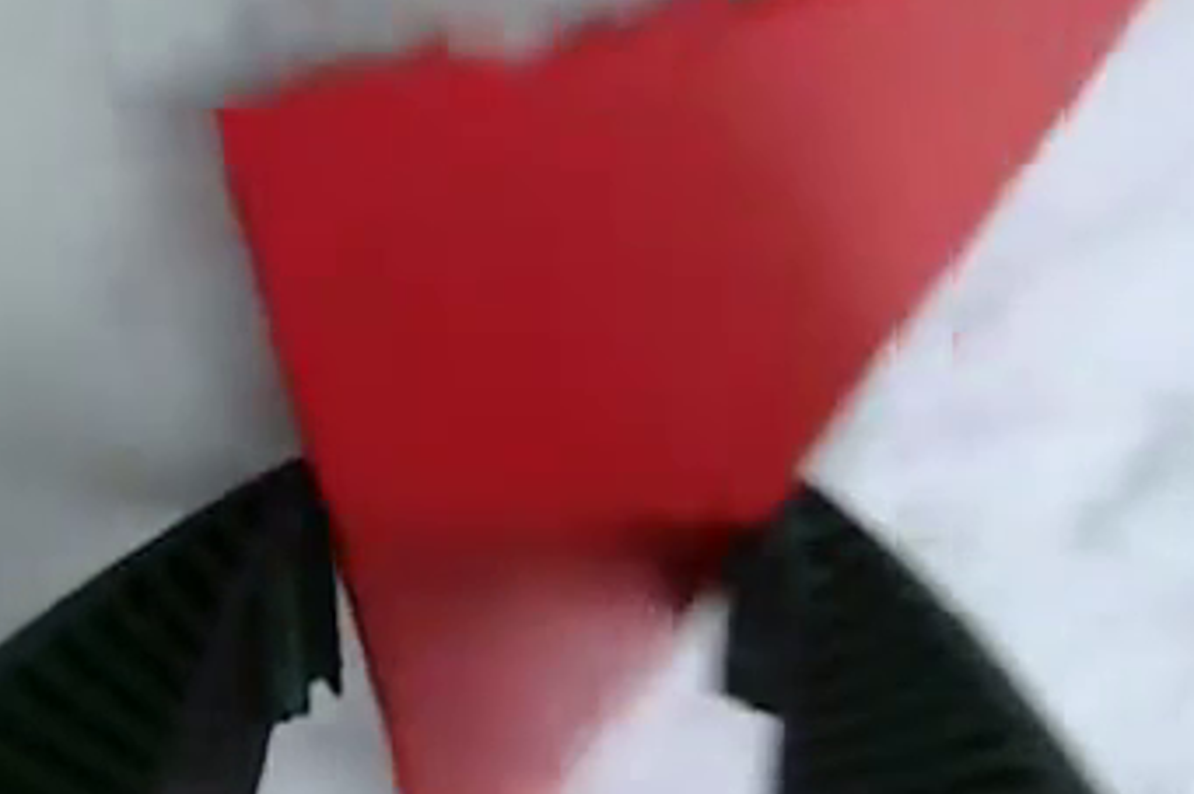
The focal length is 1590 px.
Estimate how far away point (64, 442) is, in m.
0.131
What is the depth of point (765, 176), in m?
0.117
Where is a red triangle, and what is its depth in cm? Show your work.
Pixel: (639, 313)
Edge pixels: (385, 60), (841, 402)
Span in pixels = √((841 − 385)² + (402 − 60)²) = 570 px
True span ≈ 4.5 cm
Depth = focal length × true span / span in pixels = 1590 × 4.5 / 570 = 12.6 cm
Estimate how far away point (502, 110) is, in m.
0.113
